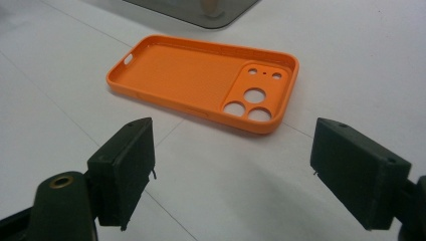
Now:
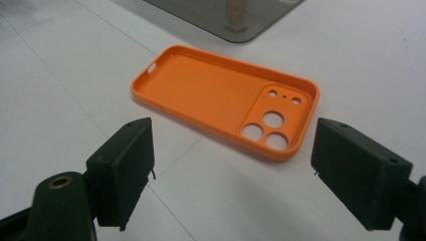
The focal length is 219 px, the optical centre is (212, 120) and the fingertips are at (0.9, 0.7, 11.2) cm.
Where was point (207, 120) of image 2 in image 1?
[188, 103]
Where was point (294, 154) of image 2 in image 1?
[278, 125]
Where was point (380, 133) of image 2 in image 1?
[363, 98]
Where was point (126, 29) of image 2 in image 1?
[100, 26]
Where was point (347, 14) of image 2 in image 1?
out of view
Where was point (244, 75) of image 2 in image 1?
[223, 57]
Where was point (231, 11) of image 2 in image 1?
[206, 1]
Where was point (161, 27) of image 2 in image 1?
[136, 21]
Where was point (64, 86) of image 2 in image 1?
[37, 85]
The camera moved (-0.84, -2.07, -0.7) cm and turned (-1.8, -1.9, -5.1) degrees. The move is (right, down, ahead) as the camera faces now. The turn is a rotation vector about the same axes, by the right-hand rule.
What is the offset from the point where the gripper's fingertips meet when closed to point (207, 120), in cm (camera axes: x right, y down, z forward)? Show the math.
In image 1: (188, 103)
Lens distortion: small
Corrected for the turn = (188, 103) rotated by (1.8, 1.9, 5.1) degrees = (197, 94)
Disparity in y = 94 − 120 = -26 px
Pixels from centre = 94 − 120 = -26 px
Depth = (focal length × move down − pixels from centre × move ahead) / disparity = (219 × (-2.07) − (-26) × (-0.7)) / (-26) = (-453.33 − 18.2) / (-26) = -471.53 / (-26) = 18.1 cm
Right of the camera = (x − centre x) × depth / focal length = (207 − 212) × 18.1 / 219 = -0.4 cm
Down from the camera = (y − centre y) × depth / focal length = (120 − 120) × 18.1 / 219 = 0.0 cm
From the fingertips = (right, down, depth) − fingertips = (-0.4, 0.0, 18.1) − (0.9, 0.7, 11.2) = (-1.3, -0.7, 6.9) cm
Would closing now pinch that exact spot? no
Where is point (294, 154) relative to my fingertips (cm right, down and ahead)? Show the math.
In image 1: (278, 125)
Lens distortion: small
Corrected for the turn = (278, 125) rotated by (1.8, 1.9, 5.1) degrees = (286, 124)
Disparity in y = 124 − 154 = -30 px
Pixels from centre = 124 − 120 = 4 px
Depth = (focal length × move down − pixels from centre × move ahead) / disparity = (219 × (-2.07) − 4 × (-0.7)) / (-30) = (-453.33 − (-2.8)) / (-30) = -450.53 / (-30) = 15.0 cm
Right of the camera = (x − centre x) × depth / focal length = (294 − 212) × 15.0 / 219 = 5.6 cm
Down from the camera = (y − centre y) × depth / focal length = (154 − 120) × 15.0 / 219 = 2.3 cm
From the fingertips = (right, down, depth) − fingertips = (5.6, 2.3, 15.0) − (0.9, 0.7, 11.2) = (4.7, 1.6, 3.8) cm
Would closing now pinch that exact spot? no
